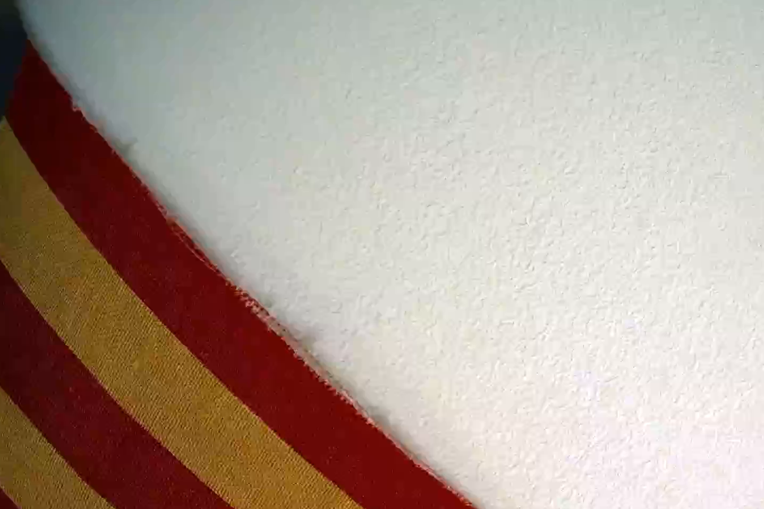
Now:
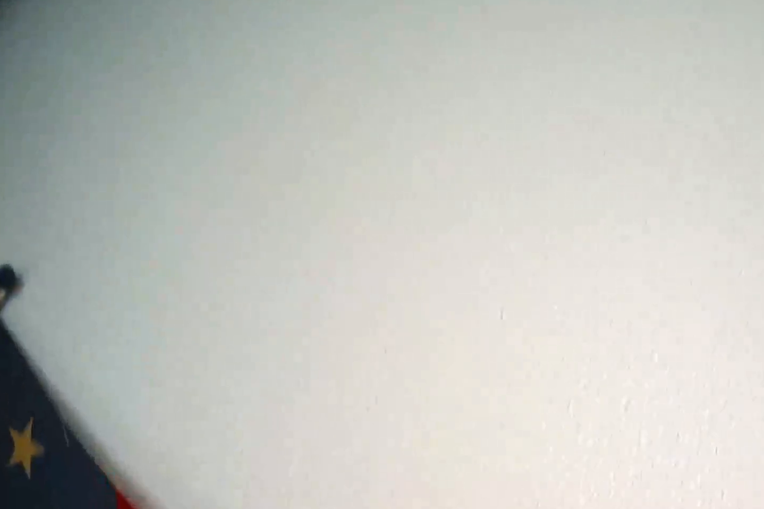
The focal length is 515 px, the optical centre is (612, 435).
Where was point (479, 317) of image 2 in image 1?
out of view
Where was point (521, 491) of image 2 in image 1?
[406, 44]
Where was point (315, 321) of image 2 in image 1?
out of view
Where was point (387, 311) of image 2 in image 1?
out of view
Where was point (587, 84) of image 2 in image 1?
out of view
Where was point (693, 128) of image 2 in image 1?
out of view
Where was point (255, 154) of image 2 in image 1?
out of view
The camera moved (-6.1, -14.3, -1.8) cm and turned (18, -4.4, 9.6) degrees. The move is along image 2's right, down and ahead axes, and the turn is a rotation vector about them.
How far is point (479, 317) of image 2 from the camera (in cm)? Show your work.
Same point in image 1: out of view, so can't triangulate
Depth ~ 34.4 cm
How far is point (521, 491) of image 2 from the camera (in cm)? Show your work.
Same point in image 1: (406, 44)
Lens distortion: too large to triangulate
Depth ~ 33.3 cm
